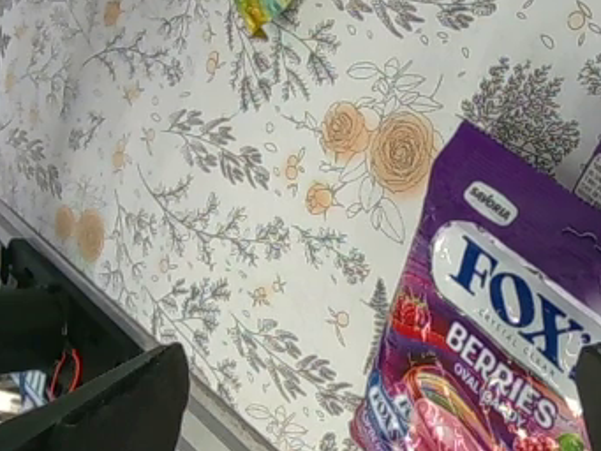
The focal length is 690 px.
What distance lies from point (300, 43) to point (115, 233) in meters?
0.211

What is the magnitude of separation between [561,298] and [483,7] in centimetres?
14.8

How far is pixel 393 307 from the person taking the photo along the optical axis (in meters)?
0.291

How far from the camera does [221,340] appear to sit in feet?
1.398

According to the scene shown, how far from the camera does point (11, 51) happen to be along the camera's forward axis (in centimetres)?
64.1

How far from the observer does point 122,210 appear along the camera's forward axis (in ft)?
1.664

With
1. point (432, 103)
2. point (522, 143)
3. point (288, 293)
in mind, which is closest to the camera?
point (522, 143)

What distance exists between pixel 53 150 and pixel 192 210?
189 mm

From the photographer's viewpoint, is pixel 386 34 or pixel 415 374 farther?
pixel 386 34

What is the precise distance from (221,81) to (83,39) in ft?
0.569

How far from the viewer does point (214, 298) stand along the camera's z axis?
16.99 inches

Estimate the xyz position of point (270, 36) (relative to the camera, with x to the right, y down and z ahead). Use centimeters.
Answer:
(-1.6, -10.7, 40.5)

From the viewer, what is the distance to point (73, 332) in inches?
20.89

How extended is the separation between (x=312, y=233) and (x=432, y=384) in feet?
0.419

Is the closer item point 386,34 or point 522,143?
point 522,143

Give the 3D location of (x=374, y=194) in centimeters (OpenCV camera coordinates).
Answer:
(3.8, -1.5, 34.7)

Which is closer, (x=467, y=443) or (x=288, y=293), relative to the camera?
(x=467, y=443)

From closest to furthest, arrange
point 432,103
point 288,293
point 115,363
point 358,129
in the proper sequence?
point 432,103, point 358,129, point 288,293, point 115,363

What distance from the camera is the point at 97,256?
0.530m

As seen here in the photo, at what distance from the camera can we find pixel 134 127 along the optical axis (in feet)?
1.638

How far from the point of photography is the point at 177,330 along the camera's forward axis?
458mm

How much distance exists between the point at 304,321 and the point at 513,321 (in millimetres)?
158

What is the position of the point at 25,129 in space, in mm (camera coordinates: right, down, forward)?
(-229, -80, 616)
